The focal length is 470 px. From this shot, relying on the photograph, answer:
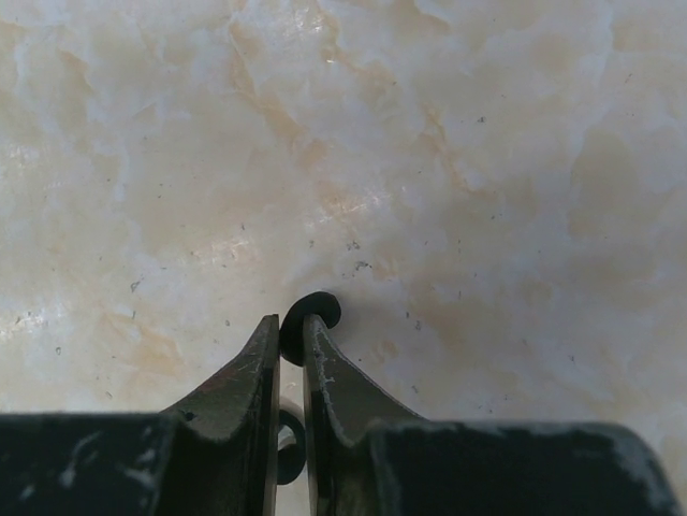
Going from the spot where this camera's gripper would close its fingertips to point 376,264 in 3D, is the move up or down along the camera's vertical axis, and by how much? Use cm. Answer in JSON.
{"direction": "up", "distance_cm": 1.9}

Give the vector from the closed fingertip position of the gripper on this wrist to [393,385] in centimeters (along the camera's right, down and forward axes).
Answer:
(3.3, 2.3, 1.6)

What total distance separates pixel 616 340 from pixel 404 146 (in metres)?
0.09

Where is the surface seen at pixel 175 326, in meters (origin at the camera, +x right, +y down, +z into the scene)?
(-0.065, 0.026, 0.174)

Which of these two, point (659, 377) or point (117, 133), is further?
point (117, 133)

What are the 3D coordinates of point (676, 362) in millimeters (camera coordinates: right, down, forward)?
(103, 32, 151)

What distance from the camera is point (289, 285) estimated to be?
0.17 metres

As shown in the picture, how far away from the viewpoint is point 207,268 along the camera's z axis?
0.560ft

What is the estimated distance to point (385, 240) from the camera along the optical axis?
16.1cm

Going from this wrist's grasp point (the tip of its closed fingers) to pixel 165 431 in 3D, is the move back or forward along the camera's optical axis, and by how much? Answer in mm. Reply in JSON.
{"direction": "back", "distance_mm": 113}

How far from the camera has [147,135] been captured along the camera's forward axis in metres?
0.17

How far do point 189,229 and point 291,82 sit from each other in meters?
0.07

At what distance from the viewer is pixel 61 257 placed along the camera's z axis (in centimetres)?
17.9

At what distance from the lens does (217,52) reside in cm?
16.5

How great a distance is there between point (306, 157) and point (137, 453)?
14.1cm

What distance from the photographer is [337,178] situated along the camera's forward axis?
6.39 inches

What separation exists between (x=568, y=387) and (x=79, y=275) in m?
0.18

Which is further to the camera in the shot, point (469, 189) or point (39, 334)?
point (39, 334)

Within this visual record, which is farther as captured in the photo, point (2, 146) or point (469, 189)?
point (2, 146)

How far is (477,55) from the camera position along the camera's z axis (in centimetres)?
15.4

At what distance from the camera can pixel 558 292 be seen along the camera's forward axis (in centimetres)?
15.5

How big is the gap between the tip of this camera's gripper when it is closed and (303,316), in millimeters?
11

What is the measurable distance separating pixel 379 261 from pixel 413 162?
0.04 m

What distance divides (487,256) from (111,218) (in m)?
0.14

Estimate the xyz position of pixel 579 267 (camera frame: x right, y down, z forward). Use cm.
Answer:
(7.5, 0.3, 15.3)
